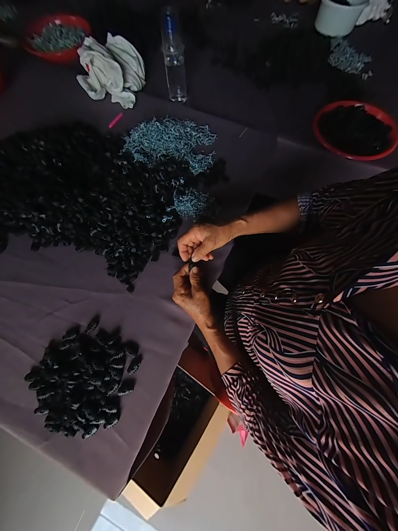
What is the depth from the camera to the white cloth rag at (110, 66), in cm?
56.3
